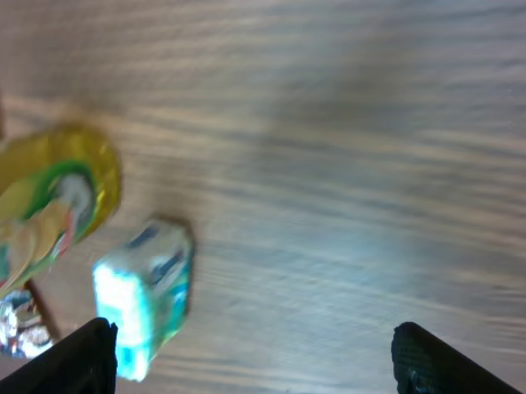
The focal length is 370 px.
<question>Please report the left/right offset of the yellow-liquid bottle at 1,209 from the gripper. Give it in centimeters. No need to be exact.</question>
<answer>About 10 cm left.</answer>
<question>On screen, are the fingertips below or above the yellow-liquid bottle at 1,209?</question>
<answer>In the 2D image, the fingertips are below the yellow-liquid bottle at 1,209.</answer>
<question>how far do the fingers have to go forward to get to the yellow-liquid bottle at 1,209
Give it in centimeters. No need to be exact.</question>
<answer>Estimated 5 cm.</answer>
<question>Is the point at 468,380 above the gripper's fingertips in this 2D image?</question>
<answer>No.</answer>
